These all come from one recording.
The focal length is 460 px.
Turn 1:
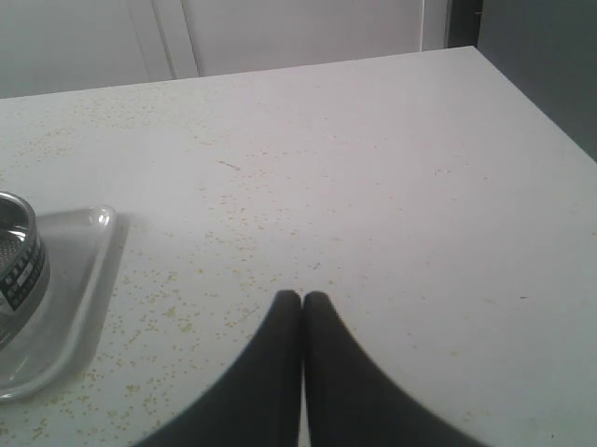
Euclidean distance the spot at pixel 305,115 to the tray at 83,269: 307 millimeters
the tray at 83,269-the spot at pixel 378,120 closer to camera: the tray at 83,269
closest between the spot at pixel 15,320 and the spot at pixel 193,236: the spot at pixel 15,320
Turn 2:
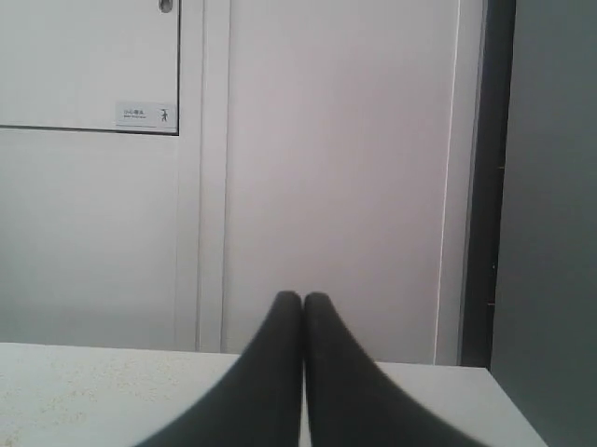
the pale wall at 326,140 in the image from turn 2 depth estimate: 1065 millimeters
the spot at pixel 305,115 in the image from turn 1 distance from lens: 564 millimeters
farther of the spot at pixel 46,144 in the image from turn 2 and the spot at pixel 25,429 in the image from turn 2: the spot at pixel 46,144 in the image from turn 2
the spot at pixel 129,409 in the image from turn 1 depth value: 286 millimeters
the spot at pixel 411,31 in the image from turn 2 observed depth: 1051 millimeters
